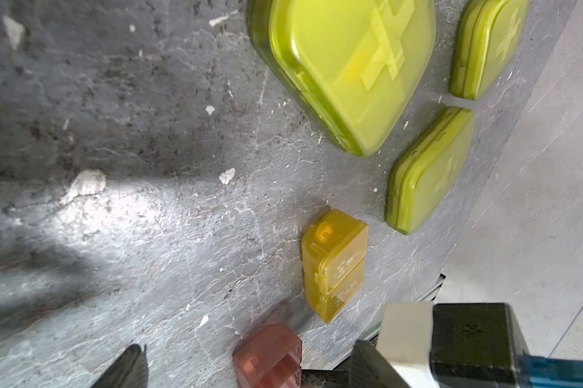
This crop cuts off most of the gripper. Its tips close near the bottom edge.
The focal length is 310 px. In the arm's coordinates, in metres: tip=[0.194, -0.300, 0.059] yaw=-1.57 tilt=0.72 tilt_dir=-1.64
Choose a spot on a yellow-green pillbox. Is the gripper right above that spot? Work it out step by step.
Yellow-green pillbox: pixel (352, 39)
Where the gripper would land: (174, 280)
Error right in the picture ≈ 0.065 m
Error up in the picture ≈ 0.081 m
Picture right, in the arm's axes = (cos(yaw), sin(yaw)) = (cos(-1.57), sin(-1.57)) = (0.001, -1.000)
Picture up, in the arm's axes = (-sin(yaw), cos(yaw)) = (1.000, 0.001)
Move = error right · picture right + error up · picture up = 0.065 · (0.001, -1.000) + 0.081 · (1.000, 0.001) = (0.081, -0.065) m
Target = tip + move = (0.194, -0.300) + (0.081, -0.065) = (0.275, -0.365) m
Distance to move = √(0.081² + (-0.065)²) = 0.104 m
Lined up (within 0.02 m)? 0.104 ≥ 0.02, so no
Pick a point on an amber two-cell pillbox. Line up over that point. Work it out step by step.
Amber two-cell pillbox: pixel (335, 263)
Where the gripper would land: (174, 280)
Error right in the picture ≈ 0.079 m
Error up in the picture ≈ -0.021 m (measured parallel to the ground, though from here the point appears above the landing spot)
Picture right, in the arm's axes = (cos(yaw), sin(yaw)) = (cos(-1.57), sin(-1.57)) = (0.001, -1.000)
Picture up, in the arm's axes = (-sin(yaw), cos(yaw)) = (1.000, 0.001)
Move = error right · picture right + error up · picture up = 0.079 · (0.001, -1.000) + (-0.021) · (1.000, 0.001) = (-0.021, -0.079) m
Target = tip + move = (0.194, -0.300) + (-0.021, -0.079) = (0.173, -0.379) m
Distance to move = √((-0.021)² + (-0.079)²) = 0.082 m
Lined up before the move (within 0.02 m)? 0.082 ≥ 0.02, so no
